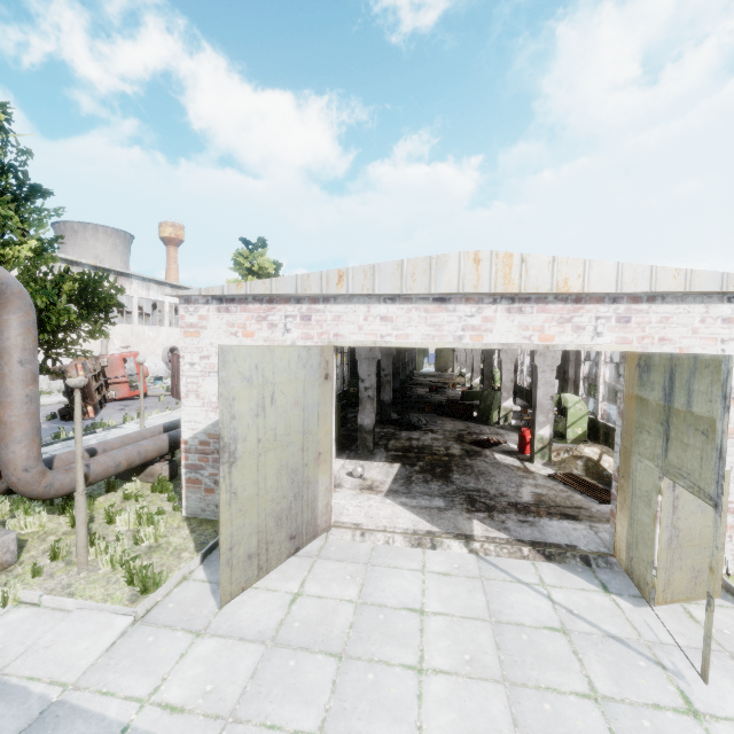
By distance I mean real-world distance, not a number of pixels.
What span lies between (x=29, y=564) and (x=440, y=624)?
23.5ft

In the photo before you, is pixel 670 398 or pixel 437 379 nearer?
pixel 670 398

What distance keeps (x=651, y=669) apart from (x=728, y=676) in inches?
35.2

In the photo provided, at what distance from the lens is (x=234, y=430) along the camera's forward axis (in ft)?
17.8

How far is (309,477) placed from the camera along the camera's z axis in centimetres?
704

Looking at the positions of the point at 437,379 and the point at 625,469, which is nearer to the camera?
the point at 625,469

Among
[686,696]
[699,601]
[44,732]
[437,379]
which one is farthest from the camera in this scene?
[437,379]

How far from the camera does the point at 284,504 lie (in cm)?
648

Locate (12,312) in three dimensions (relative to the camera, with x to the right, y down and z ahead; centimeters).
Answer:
(-630, -97, 652)

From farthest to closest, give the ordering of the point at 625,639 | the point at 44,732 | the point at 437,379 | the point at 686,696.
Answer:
the point at 437,379
the point at 625,639
the point at 686,696
the point at 44,732

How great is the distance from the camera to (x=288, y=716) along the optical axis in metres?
3.96

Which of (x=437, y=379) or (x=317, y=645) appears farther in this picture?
(x=437, y=379)

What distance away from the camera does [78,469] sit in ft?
21.0

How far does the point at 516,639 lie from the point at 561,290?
5527 mm

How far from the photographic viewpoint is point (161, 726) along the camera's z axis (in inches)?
151

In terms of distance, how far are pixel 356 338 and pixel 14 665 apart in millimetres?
6607

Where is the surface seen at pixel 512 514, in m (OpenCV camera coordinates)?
(3.40, 3.45, 8.59)

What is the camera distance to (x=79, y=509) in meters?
6.41

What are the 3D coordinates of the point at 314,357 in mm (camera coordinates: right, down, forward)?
(-999, -187, 7027)

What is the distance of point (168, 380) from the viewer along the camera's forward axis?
3712 cm

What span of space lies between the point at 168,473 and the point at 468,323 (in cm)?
920

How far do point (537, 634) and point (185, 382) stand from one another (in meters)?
7.93

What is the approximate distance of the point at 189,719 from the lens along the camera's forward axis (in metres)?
3.90
